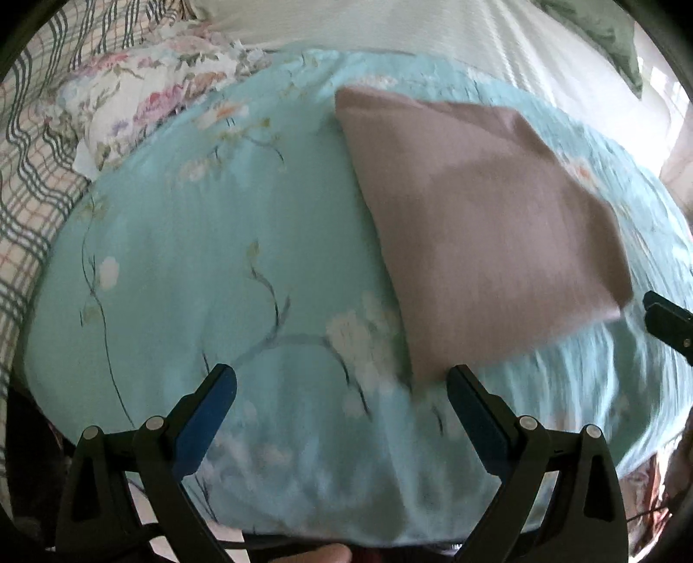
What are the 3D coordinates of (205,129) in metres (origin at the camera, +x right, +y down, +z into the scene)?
(-0.183, -0.217, 0.278)

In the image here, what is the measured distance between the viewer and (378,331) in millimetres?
147

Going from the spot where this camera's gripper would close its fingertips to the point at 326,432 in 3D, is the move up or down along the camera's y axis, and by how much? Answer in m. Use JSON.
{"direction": "down", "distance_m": 0.037}

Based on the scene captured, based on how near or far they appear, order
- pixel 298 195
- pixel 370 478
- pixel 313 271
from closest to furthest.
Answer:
1. pixel 370 478
2. pixel 313 271
3. pixel 298 195

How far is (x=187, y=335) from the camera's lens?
0.146 meters

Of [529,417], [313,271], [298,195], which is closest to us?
[529,417]

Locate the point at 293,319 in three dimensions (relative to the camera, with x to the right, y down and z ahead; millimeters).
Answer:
(-28, 17, 154)

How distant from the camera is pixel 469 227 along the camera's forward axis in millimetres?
143

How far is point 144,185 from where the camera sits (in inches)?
8.93

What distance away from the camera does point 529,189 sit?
162 millimetres

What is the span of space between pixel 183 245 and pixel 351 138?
0.554ft

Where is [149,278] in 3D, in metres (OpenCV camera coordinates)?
(-0.148, -0.009, 0.168)

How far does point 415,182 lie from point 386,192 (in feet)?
0.066

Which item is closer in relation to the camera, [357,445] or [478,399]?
[478,399]

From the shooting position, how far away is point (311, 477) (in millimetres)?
111

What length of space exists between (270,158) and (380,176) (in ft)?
0.420

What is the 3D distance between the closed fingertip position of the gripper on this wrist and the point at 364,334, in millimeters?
23

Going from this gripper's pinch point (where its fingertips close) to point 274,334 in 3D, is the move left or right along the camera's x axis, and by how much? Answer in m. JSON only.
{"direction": "left", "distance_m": 0.038}

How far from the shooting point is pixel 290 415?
4.94 inches

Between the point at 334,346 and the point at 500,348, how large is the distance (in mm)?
89

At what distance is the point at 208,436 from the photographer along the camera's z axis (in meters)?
0.078

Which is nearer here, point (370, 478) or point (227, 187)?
point (370, 478)

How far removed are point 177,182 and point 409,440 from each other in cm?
29.9

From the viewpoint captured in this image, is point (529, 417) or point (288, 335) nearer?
point (529, 417)

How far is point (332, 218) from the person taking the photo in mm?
193

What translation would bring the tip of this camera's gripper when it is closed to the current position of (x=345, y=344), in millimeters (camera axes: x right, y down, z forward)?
(3, -5, 14)

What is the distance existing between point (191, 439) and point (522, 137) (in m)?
0.382
